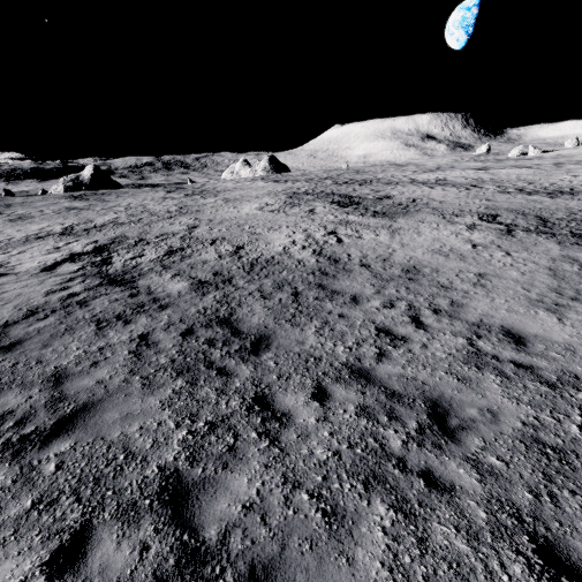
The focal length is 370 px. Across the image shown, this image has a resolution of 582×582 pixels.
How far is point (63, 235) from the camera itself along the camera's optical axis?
25.0m

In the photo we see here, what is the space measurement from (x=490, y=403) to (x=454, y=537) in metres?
3.03

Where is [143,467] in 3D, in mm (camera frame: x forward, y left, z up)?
(4544, 1931, -2307)

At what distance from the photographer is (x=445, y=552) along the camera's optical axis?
11.7ft

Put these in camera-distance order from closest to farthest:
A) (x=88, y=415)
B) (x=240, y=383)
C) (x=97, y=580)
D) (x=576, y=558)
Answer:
(x=97, y=580), (x=576, y=558), (x=88, y=415), (x=240, y=383)

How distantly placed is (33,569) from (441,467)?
184 inches

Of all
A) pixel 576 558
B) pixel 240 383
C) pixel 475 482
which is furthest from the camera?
pixel 240 383

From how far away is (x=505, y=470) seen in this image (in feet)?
15.4

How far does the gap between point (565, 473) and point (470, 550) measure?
2022 millimetres

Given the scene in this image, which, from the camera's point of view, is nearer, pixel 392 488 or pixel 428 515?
pixel 428 515

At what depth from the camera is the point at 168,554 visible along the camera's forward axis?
3393 millimetres

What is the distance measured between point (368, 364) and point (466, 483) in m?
3.22

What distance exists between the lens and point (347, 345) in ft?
27.5

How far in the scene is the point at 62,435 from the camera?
5.11 metres

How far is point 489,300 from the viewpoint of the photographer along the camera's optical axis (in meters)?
10.9

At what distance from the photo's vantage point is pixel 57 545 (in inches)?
135

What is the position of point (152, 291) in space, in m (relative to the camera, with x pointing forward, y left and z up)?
(12.61, 4.84, -0.03)

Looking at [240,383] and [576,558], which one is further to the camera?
[240,383]

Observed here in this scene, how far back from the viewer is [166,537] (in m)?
3.57

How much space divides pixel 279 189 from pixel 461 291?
145ft

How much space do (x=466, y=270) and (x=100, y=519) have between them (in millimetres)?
13344

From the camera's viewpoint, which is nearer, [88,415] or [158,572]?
[158,572]

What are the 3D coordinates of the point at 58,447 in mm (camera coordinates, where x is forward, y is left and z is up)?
(4844, 3279, -2207)
